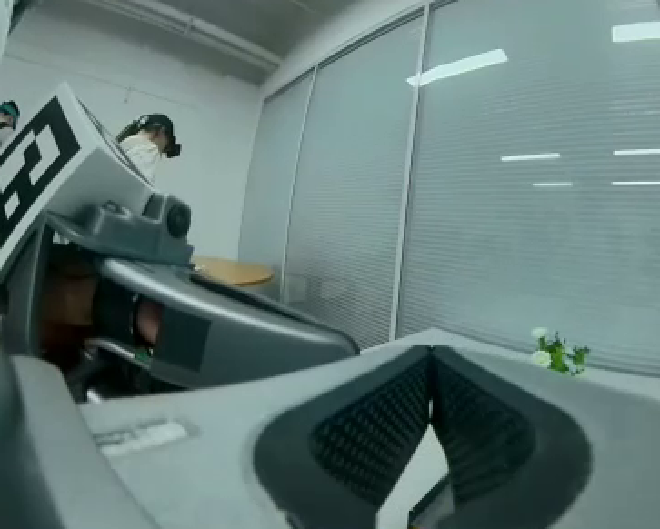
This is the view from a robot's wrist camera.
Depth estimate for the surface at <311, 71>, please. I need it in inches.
79 in.

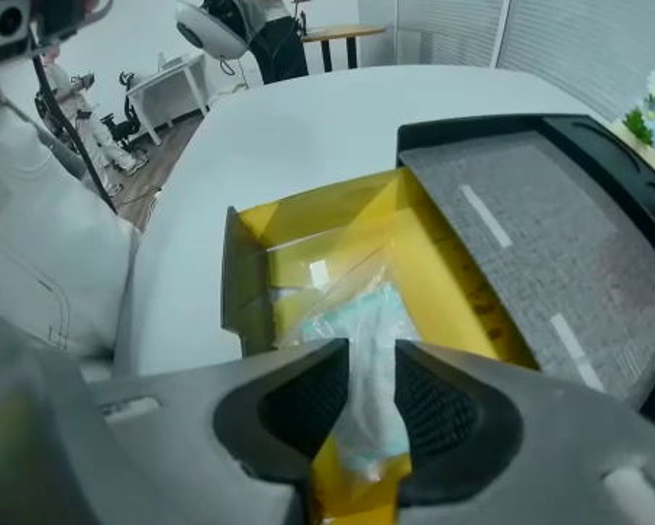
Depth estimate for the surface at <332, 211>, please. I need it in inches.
6 in.

